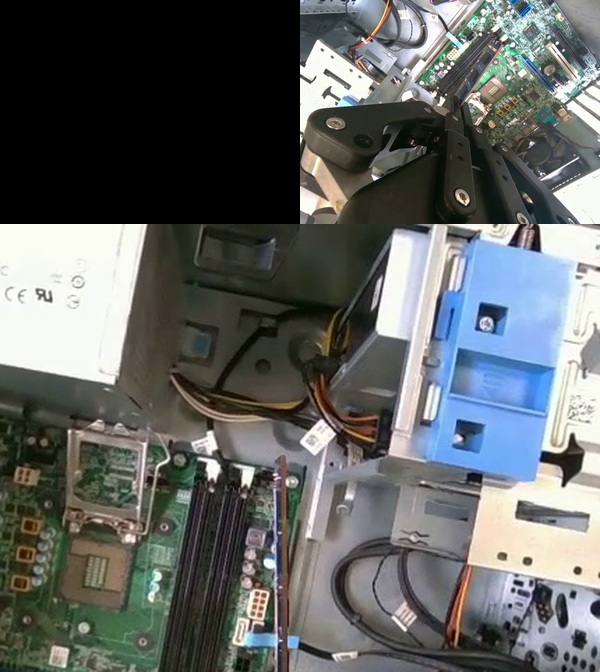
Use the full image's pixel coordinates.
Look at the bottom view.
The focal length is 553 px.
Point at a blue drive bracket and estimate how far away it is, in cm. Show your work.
Position in the image: (494, 355)
Edge pixels: (473, 470), (513, 248)
Size in pixels = √((513 − 473)² + (470 − 248)²) = 226 px
True size ≈ 8.1 cm
Depth = focal length × true size / size in pixels = 553 × 8.1 / 226 = 19.8 cm
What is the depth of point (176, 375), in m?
0.332
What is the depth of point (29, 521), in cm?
34.0
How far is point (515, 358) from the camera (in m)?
0.198
